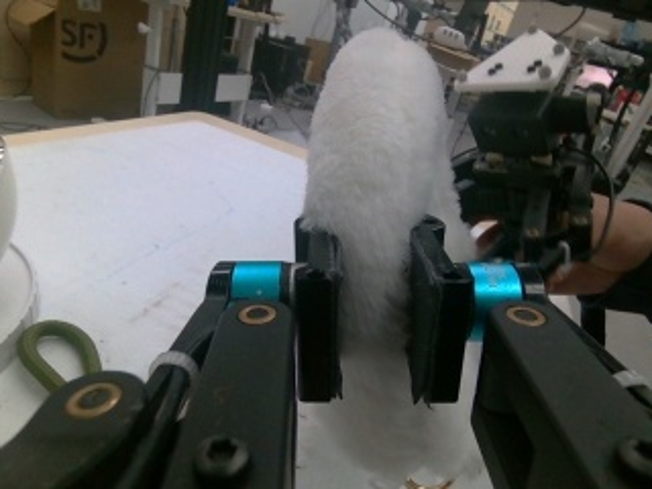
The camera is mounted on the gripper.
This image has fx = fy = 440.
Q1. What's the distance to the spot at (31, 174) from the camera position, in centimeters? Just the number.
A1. 36.0

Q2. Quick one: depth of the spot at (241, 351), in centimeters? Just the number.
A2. 6.4

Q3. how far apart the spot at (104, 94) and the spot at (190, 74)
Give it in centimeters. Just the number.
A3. 140.7

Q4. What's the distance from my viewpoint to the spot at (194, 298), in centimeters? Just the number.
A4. 27.5

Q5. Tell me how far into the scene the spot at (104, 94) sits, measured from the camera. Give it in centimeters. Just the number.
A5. 248.7

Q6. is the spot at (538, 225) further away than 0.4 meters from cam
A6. Nope.

